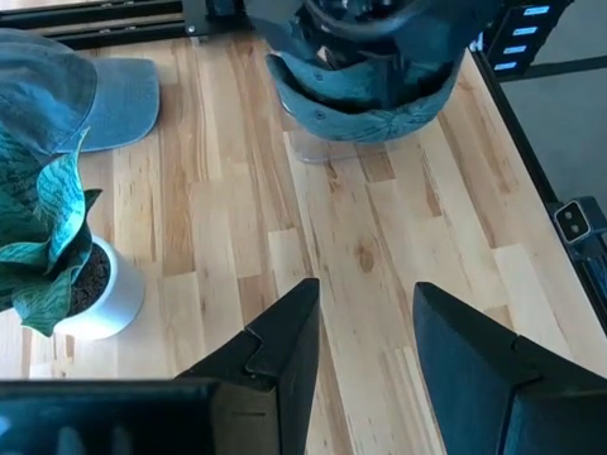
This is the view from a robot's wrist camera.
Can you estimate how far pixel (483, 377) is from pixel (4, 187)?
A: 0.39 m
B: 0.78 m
A

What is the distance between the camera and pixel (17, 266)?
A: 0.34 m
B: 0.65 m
A

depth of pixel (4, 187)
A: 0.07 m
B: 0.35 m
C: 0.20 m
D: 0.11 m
B

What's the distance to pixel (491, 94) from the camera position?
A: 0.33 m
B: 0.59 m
B

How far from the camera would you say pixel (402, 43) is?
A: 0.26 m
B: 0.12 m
A

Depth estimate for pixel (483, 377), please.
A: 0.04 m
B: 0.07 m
B

